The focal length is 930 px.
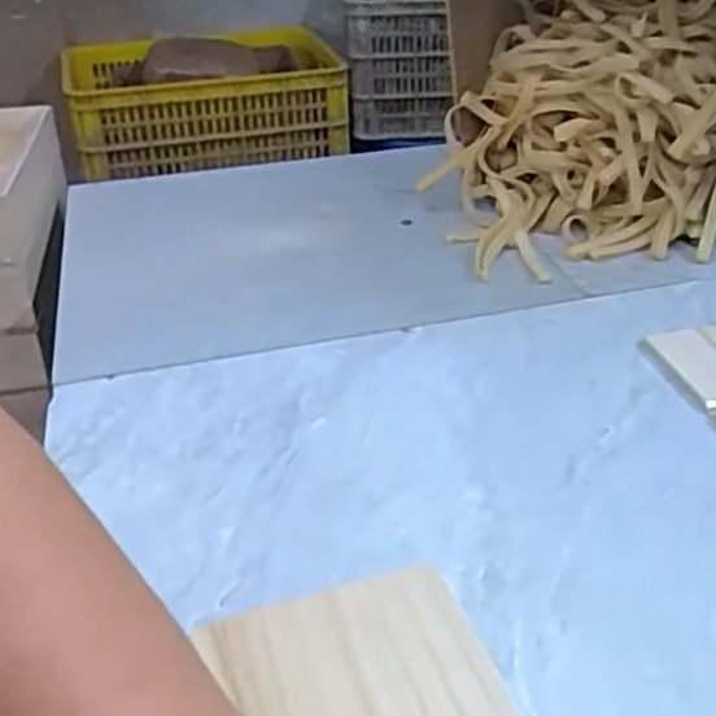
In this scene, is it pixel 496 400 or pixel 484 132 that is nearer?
pixel 496 400

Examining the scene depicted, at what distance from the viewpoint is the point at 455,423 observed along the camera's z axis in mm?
580

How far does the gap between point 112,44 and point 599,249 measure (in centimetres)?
177.9

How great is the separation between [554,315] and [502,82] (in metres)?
0.258

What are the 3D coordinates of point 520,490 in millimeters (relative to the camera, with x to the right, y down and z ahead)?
(92, 75, 521)

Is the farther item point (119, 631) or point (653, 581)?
point (653, 581)

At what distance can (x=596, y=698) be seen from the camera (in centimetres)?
40.0

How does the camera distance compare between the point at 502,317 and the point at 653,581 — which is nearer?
the point at 653,581

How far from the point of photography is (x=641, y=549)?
475 mm

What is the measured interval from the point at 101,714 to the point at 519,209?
0.638 meters

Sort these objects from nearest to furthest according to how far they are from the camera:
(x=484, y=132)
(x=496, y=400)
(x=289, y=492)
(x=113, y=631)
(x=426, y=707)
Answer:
(x=113, y=631) → (x=426, y=707) → (x=289, y=492) → (x=496, y=400) → (x=484, y=132)

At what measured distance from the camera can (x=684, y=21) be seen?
0.778 metres

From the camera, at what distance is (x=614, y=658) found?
16.40 inches

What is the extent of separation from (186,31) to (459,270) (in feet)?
5.561

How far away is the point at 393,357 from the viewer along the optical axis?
0.651m

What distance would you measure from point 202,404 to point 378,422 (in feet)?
0.385

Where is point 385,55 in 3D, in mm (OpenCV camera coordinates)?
(62, -673, 2048)

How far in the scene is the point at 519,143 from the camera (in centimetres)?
84.1

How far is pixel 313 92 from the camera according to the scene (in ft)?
6.790

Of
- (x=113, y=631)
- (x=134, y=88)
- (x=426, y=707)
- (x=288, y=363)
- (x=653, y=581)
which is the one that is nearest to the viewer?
(x=113, y=631)

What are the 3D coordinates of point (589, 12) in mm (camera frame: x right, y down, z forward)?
(210, -314, 824)

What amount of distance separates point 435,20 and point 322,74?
0.895ft

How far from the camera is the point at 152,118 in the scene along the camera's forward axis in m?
2.003
